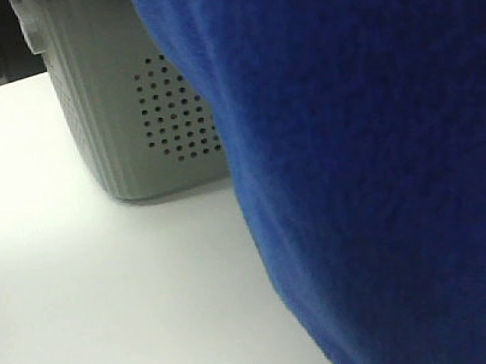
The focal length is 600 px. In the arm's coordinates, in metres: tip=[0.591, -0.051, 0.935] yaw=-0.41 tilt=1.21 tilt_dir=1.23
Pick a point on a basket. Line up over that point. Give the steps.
Basket: pixel (107, 85)
Where the gripper would land: below the image
Error right in the image ≈ -0.059 m
Error up in the image ≈ 0.233 m
Image right, in the arm's axes = (cos(yaw), sin(yaw)) = (cos(-0.41), sin(-0.41)) = (0.917, -0.399)
Image up, in the arm's axes = (-sin(yaw), cos(yaw)) = (0.399, 0.917)
Move = error right × image right + error up × image up = -0.059 × (0.917, -0.399) + 0.233 × (0.399, 0.917) = (0.039, 0.237) m
Goal = tip + move = (0.591, -0.051) + (0.039, 0.237) = (0.630, 0.186) m
Length of the move = √(0.039² + 0.237²) = 0.240 m
Lined up before the move (within 0.02 m)? 0.240 ≥ 0.02, so no
